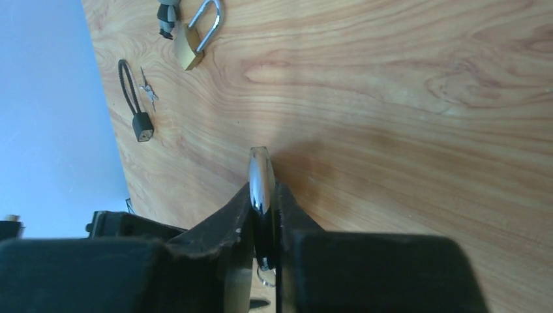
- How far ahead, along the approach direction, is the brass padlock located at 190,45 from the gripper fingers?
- Around 13.4 cm
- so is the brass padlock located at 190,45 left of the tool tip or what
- Yes
